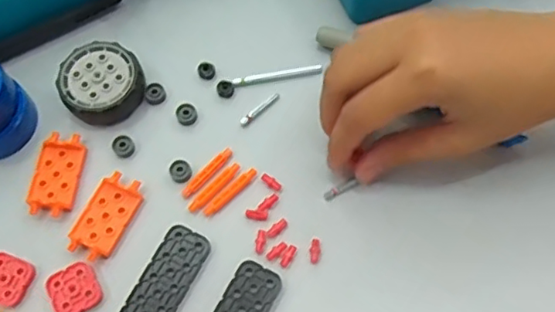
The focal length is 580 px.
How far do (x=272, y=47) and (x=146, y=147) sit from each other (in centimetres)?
10.1

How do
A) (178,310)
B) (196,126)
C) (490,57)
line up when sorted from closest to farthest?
(490,57) < (178,310) < (196,126)

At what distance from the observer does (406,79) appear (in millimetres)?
264

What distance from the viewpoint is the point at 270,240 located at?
1.046 ft

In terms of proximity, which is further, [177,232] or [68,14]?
[68,14]

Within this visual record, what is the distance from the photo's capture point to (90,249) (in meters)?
0.316

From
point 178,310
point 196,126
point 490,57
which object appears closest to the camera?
point 490,57

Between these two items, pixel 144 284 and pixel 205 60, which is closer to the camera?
pixel 144 284

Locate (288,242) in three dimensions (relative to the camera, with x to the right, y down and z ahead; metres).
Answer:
(0.006, 0.047, 0.319)

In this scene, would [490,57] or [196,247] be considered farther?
[196,247]

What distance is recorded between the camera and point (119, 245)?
0.318 m

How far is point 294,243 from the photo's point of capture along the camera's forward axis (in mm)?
318

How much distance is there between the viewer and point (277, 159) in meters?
0.340

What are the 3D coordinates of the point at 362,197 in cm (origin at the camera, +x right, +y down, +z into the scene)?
(4.8, 2.3, 32.6)

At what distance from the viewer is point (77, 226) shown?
0.320 meters

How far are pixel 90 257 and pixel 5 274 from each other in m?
0.045

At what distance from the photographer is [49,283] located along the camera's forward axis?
308 mm

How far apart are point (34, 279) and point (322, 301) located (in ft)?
0.513

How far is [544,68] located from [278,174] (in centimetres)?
14.9

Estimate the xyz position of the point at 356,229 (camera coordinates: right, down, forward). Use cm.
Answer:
(4.4, 4.1, 31.9)

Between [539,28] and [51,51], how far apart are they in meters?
0.285

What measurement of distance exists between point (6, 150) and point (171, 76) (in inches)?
4.17

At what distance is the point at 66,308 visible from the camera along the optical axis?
0.304 metres
